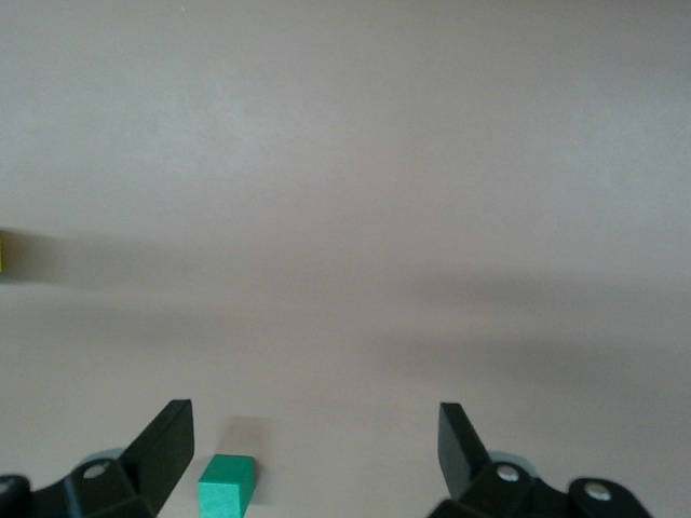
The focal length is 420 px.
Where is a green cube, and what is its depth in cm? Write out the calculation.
Location: (227, 481)
Edges: (198, 486), (255, 486)
Size in pixels = 255 - 198 = 57 px
True size ≈ 6.8 cm
Distance from the camera = focal length * true size / size in pixels = 420 * 6.8 / 57 = 50.1 cm
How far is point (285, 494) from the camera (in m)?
0.51
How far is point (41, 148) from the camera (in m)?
0.46
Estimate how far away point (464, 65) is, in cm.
41.7
